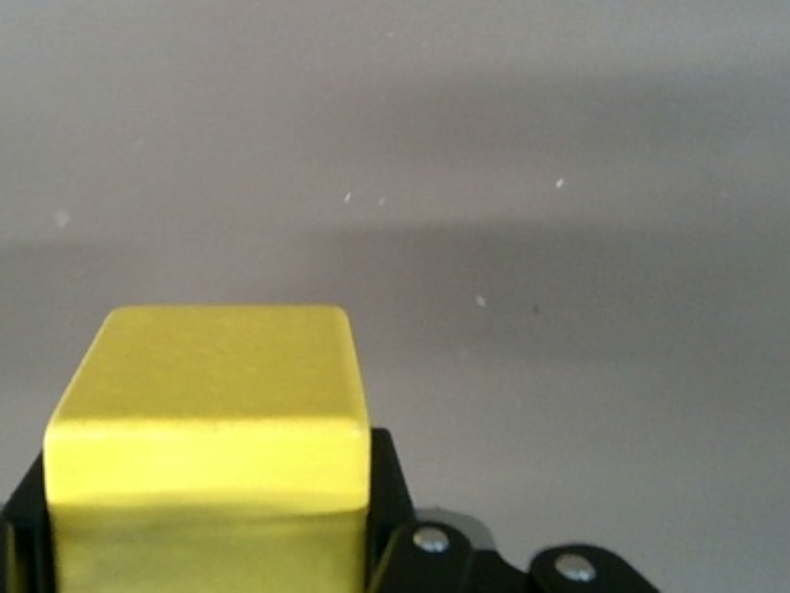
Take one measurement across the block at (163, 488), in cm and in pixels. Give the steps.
Physical size ≈ 4.9 cm
Edge pixels: (45, 488), (369, 488)
Size in the image = 369 - 45 = 324 px
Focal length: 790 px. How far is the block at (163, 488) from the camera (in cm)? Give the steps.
Distance from the camera = focal length × physical size / size in the image = 790 × 4.9 / 324 = 11.9 cm
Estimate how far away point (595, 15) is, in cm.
28.4
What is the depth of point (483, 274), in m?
0.311
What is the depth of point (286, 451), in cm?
11.7
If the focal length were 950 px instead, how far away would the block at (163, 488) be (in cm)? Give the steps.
Distance from the camera = focal length × physical size / size in the image = 950 × 4.9 / 324 = 14.4 cm
